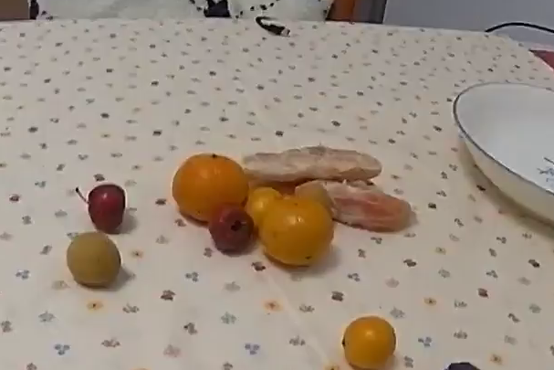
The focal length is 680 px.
Query: If the picture were flipped upside down, would the dull yellow-green round fruit at (95, 262) be above the small orange at (206, 180)?
Result: Yes
Query: If the arm must grab whichever item is horizontally nearer the left edge of the image, which does it take, the dull yellow-green round fruit at (95, 262) or the small orange at (206, 180)?
Result: The dull yellow-green round fruit
Query: Suppose someone pokes the dull yellow-green round fruit at (95, 262) so it slides left in the picture; does it go away from the centre or toward the centre of the frame?
Result: Away from the centre
